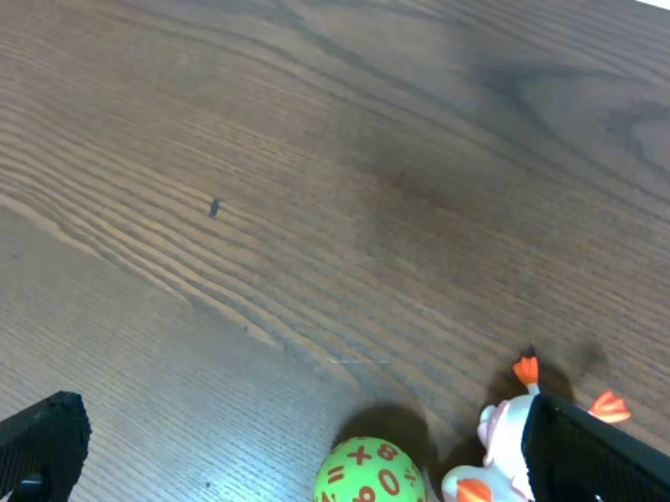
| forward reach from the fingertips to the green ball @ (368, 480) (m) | 0.10 |
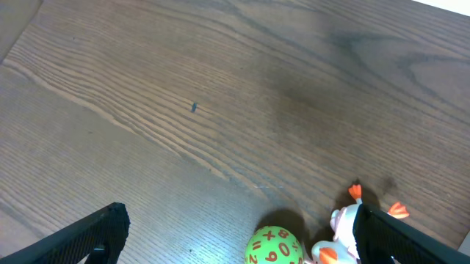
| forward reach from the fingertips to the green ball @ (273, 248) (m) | 0.10 |
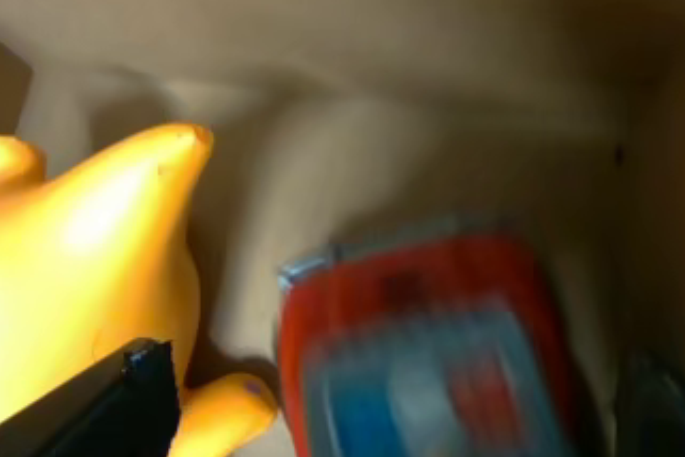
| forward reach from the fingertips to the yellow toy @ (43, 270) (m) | 0.04 |
